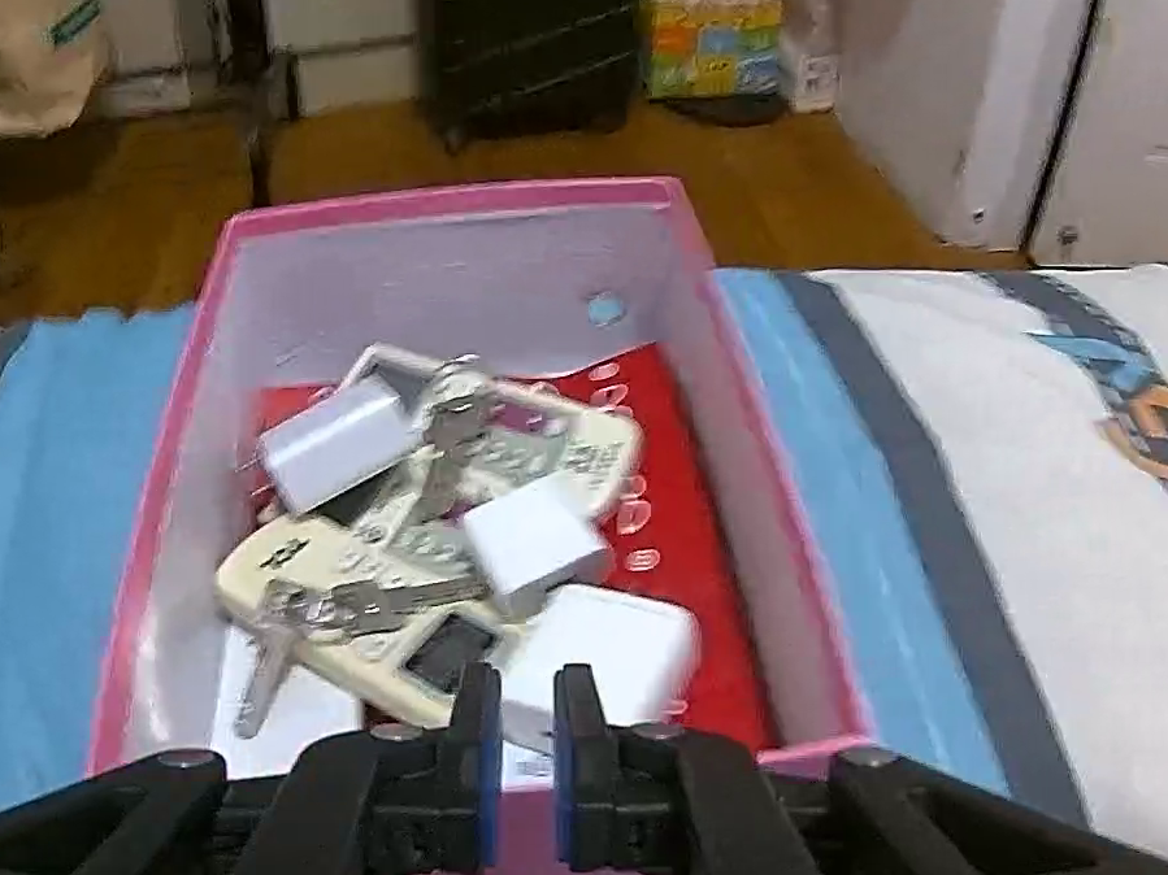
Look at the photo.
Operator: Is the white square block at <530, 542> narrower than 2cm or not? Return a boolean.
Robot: False
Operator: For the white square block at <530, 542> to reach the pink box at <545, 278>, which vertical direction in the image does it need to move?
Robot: Up.
